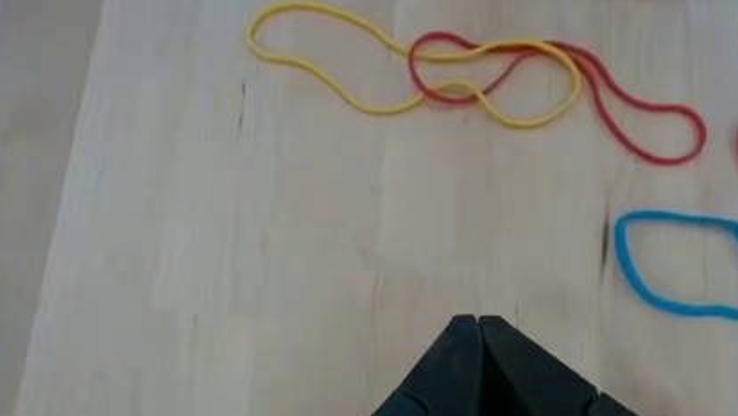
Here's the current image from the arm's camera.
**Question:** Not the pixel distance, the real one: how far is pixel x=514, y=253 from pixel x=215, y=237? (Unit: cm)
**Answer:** 12.7 centimeters

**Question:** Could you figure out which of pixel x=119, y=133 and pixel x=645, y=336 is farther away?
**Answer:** pixel x=119, y=133

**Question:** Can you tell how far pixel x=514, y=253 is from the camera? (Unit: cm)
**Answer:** 24.2 centimeters

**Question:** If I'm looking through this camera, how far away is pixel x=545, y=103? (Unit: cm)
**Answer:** 26.2 centimeters

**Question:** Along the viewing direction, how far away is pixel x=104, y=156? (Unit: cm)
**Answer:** 26.5 centimeters

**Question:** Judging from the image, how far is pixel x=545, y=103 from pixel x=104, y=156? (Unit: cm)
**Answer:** 19.9 centimeters

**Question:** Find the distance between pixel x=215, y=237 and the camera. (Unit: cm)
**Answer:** 25.1 centimeters

